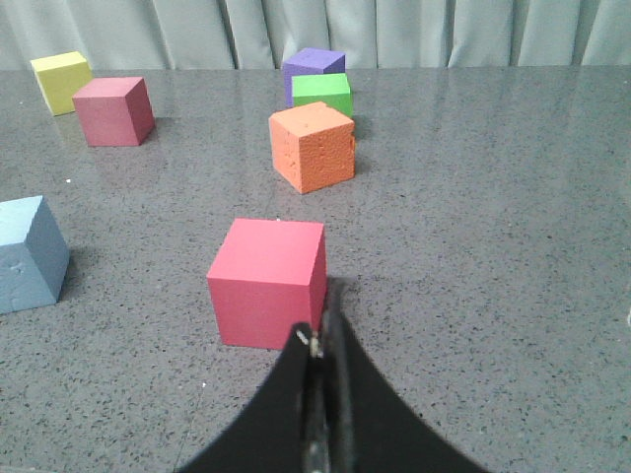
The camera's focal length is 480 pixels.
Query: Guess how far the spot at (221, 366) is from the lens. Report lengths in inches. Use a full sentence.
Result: The estimated depth of the spot at (221, 366) from the camera is 12.0 in.
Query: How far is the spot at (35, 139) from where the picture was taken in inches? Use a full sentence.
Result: The estimated depth of the spot at (35, 139) from the camera is 23.2 in.
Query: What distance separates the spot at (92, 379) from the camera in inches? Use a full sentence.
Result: The estimated depth of the spot at (92, 379) from the camera is 11.9 in.
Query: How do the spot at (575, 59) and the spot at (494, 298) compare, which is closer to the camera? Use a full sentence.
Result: Weighing the spot at (575, 59) against the spot at (494, 298) for camera distance, the nearer is the spot at (494, 298).
